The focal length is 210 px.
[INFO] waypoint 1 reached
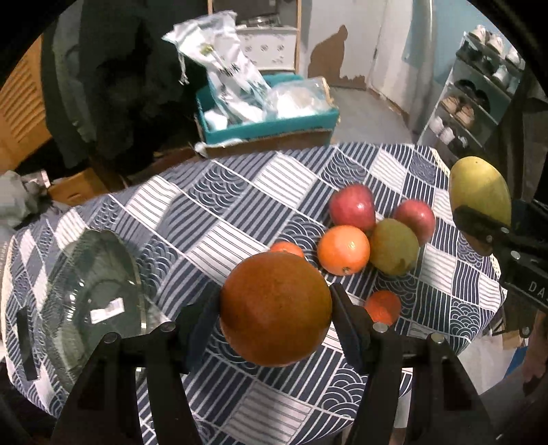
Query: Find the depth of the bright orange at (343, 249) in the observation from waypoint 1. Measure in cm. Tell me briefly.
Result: About 22.1 cm.
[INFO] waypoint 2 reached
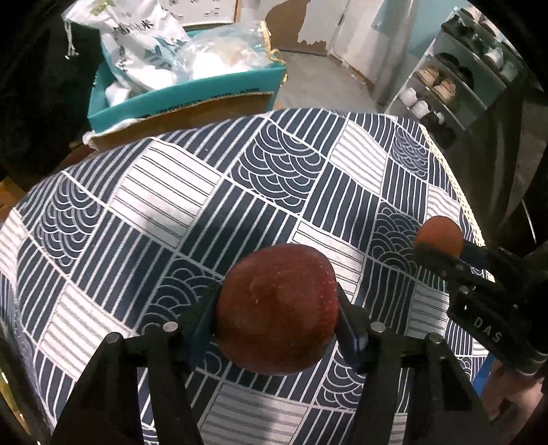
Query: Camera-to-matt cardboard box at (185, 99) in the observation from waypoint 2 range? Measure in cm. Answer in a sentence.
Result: It's roughly 26.3 cm from the lens.
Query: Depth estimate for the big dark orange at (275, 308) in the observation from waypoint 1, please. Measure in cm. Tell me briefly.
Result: 9.0 cm.
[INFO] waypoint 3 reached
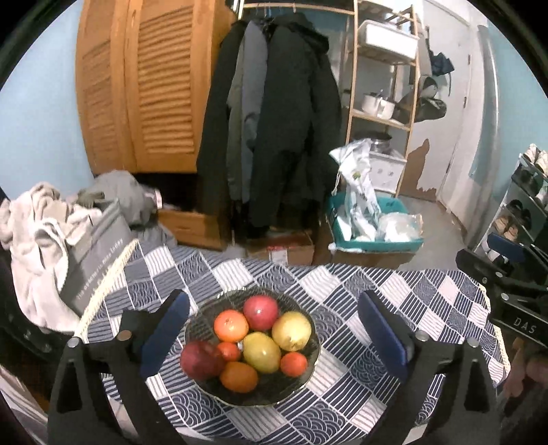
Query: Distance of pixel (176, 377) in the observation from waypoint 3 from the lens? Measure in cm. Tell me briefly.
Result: Close to 29.0 cm.
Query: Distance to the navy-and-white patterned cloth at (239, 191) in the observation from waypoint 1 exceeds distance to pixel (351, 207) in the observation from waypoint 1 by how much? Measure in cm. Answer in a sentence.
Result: It's 6.4 cm deeper.
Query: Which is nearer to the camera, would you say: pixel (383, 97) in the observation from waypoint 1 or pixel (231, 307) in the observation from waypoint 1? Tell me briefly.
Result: Closer: pixel (231, 307) in the observation from waypoint 1
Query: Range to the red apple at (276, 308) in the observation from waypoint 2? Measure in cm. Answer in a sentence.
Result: Its depth is about 8.0 cm.
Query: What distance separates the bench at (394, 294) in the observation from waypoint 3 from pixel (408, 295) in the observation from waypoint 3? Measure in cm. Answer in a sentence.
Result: I'd say 4.9 cm.
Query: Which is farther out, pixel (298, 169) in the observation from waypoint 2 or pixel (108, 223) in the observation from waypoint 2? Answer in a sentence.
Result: It would be pixel (298, 169) in the observation from waypoint 2.
